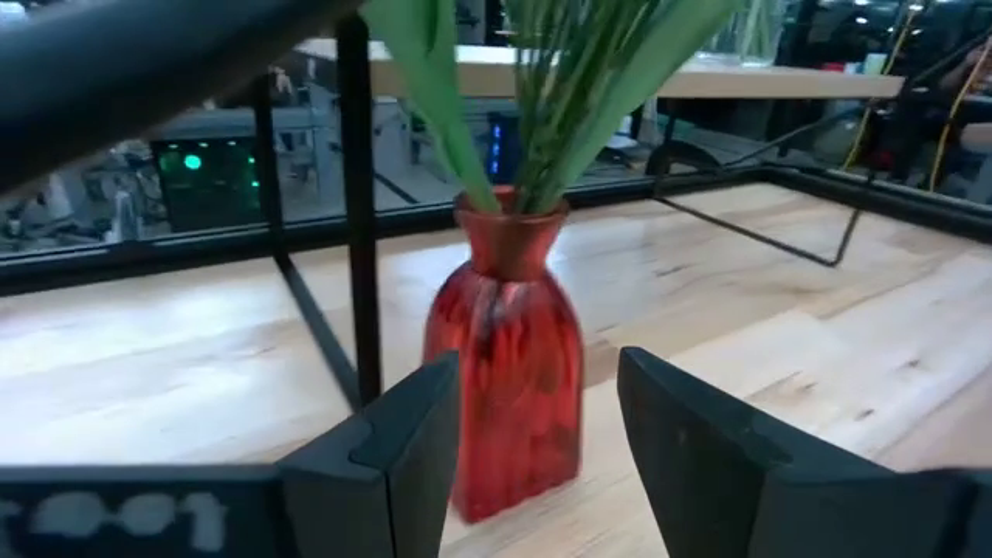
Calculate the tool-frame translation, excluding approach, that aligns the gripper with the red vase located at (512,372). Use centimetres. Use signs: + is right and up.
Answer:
(-0.6, -2.8)
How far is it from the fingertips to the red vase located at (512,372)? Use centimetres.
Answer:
5.5
